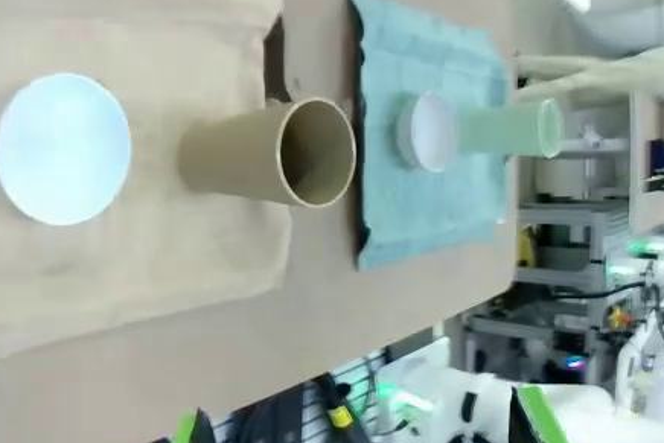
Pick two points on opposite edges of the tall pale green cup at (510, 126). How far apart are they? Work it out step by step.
True span ≈ 7.4 cm
Opposite edges: (509, 105), (512, 153)
Span in pixels = sqrt((512 - 509)^2 + (153 - 105)^2) = 48 px
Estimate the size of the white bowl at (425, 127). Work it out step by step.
True span ≈ 10.5 cm
Opposite edges: (427, 93), (427, 169)
Span in pixels = 169 - 93 = 76 px
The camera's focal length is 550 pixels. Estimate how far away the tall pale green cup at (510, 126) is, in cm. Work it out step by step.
Depth = focal length * true span / span in pixels = 550 * 7.4 / 48 = 84.8 cm
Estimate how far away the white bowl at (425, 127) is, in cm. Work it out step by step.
Depth = focal length * true span / span in pixels = 550 * 10.5 / 76 = 76.0 cm
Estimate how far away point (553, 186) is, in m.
3.59
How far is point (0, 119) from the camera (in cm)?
31.8
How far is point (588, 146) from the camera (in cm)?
219.4
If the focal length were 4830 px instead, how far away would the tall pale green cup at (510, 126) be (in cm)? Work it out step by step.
Depth = focal length * true span / span in pixels = 4830 * 7.4 / 48 = 744.6 cm
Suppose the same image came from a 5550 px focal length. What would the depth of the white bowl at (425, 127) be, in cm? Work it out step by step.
Depth = focal length * true span / span in pixels = 5550 * 10.5 / 76 = 766.8 cm
